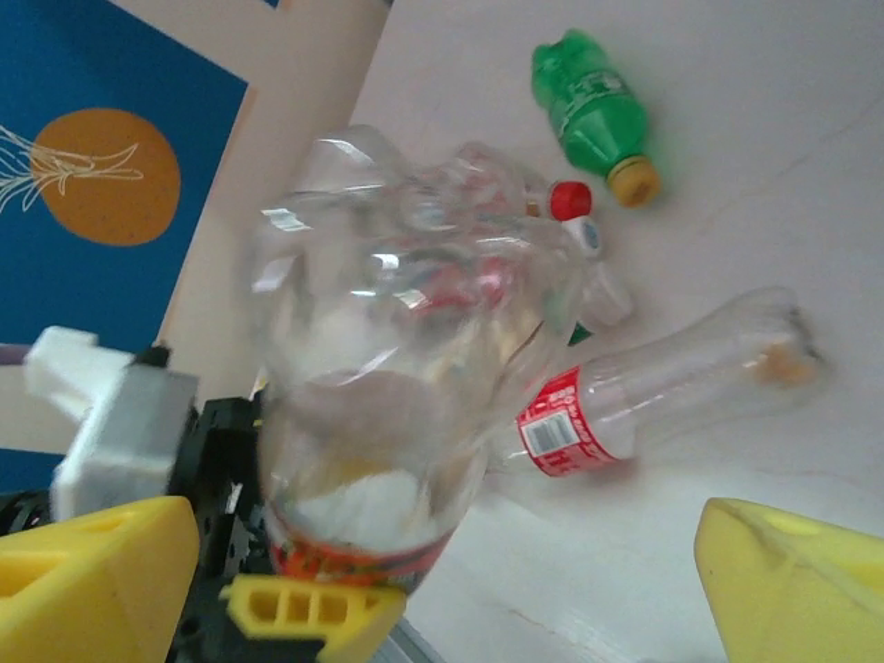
**Question:** If arms enter from the left and right edges of the photo and the nearer arm always does the grasp, should the left arm take the green bottle at (593,113)?
**Answer:** No.

**Question:** To slide the green bottle at (593,113) toward the centre of the photo, which side of it should I push, left or right?
**Answer:** Right.

